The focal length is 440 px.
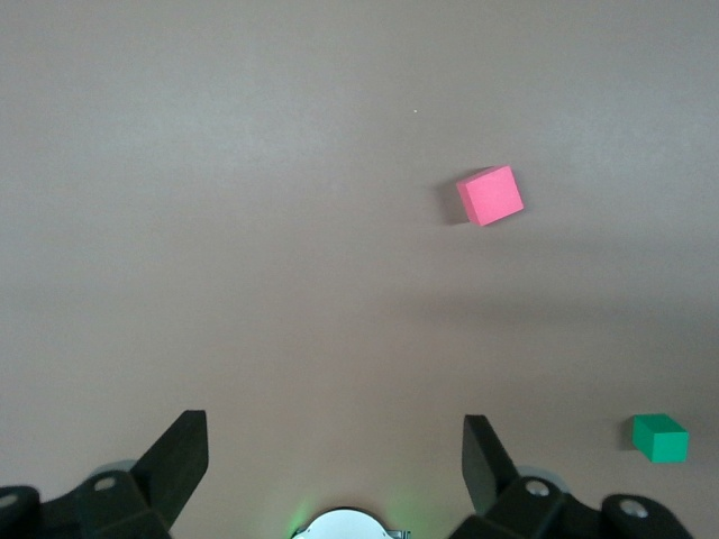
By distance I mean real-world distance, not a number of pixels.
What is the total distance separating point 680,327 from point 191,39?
0.806 m

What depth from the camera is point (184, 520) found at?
0.737 meters

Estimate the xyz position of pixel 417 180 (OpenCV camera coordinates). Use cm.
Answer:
(7.6, -13.1, 60.6)

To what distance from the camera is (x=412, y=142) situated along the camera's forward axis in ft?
1.952

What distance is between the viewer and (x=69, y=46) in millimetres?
577

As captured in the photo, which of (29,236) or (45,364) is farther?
(45,364)

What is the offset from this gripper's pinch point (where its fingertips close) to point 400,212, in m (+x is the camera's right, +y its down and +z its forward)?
(0.063, -0.149, 0.452)

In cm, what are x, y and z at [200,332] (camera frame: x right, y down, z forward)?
(-24.8, 8.9, 66.2)

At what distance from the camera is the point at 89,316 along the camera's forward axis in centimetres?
66.0

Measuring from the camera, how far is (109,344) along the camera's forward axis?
66.9 cm

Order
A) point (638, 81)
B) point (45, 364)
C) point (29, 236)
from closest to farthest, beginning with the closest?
point (638, 81) < point (29, 236) < point (45, 364)

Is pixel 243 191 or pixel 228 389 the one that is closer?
pixel 243 191

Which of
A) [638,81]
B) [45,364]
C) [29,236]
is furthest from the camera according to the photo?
[45,364]

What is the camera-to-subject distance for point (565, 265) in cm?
62.8

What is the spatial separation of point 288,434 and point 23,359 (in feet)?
1.416

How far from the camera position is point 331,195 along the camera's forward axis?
0.613 m

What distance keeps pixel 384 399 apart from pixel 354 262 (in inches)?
8.75

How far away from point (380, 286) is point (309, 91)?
11.32 inches

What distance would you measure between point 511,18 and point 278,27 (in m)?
0.304

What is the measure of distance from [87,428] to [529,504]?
801 millimetres

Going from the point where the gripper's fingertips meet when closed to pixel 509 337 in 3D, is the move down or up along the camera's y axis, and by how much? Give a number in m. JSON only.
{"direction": "down", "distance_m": 0.033}

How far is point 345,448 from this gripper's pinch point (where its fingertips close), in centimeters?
57.8

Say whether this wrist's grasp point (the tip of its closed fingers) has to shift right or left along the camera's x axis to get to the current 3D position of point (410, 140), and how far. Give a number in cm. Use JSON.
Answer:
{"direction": "right", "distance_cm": 7.5}

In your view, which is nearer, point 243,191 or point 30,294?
point 243,191

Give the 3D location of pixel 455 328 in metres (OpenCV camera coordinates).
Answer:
(0.138, 0.081, 0.652)

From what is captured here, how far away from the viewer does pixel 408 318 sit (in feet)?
2.132

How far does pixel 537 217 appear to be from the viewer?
0.614 metres
